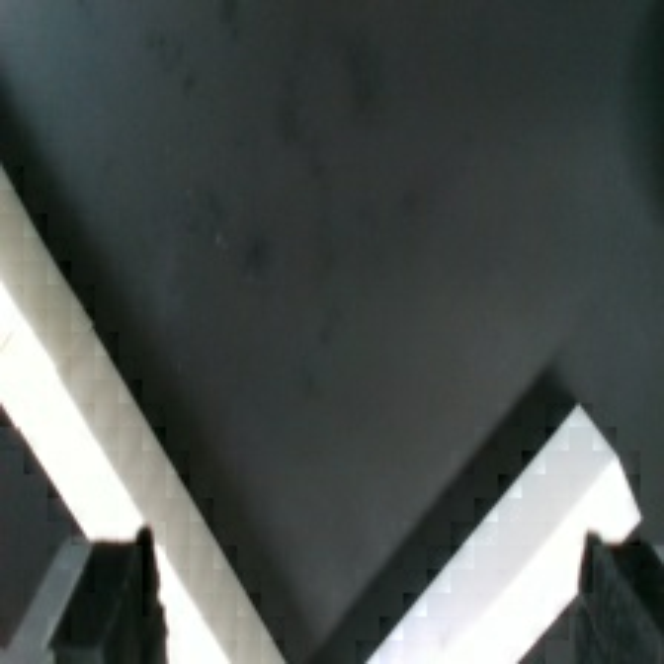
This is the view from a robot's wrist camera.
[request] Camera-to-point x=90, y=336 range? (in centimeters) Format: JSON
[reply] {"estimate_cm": 19.3}
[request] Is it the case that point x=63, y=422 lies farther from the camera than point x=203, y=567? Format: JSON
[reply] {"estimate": false}
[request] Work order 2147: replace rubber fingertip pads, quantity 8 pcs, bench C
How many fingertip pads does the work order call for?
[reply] 8 pcs
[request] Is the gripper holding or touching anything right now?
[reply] It isn't clear from this view whether the gripper is holding or touching anything.
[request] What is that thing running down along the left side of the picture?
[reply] It is a long, straight white bar with squared edges, though what it belongs to isn't clear.
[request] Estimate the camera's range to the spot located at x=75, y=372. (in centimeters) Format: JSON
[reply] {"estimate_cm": 17.8}
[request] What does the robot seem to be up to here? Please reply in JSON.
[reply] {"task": "unclear", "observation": "the gripper is near white bar-shaped pieces and a dark surface"}
